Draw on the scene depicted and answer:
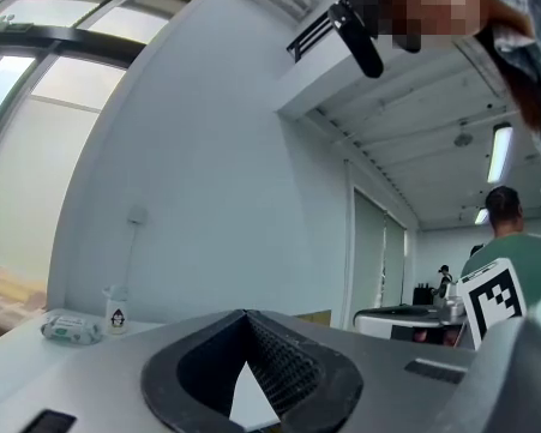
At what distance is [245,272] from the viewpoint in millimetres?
1095

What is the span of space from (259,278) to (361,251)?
210.9cm

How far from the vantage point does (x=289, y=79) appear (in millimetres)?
1467

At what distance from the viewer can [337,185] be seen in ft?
6.563

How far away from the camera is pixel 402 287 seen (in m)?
4.159

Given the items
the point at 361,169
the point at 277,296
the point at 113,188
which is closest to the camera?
the point at 113,188

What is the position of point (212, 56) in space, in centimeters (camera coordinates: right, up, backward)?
(-42.4, 134.6, -118.4)

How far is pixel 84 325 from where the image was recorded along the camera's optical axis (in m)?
0.326

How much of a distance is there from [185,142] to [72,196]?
0.680 metres

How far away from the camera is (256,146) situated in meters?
1.305

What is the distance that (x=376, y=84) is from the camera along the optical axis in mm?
1386

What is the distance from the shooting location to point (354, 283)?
242.2cm

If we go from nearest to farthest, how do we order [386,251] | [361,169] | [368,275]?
[361,169] → [368,275] → [386,251]

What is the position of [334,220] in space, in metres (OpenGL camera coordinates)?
(0.652, -0.034, -1.845)

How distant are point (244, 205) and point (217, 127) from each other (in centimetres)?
56.2

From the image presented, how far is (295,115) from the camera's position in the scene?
1575 mm

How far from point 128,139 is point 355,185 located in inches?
101.71

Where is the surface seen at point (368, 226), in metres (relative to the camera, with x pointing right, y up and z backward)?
(1.679, -0.151, -2.973)

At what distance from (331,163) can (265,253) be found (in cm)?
135.3

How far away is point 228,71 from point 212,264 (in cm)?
152.3

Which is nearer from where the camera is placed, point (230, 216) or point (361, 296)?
point (230, 216)

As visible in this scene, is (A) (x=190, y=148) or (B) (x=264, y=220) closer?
(A) (x=190, y=148)

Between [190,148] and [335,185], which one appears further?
[335,185]
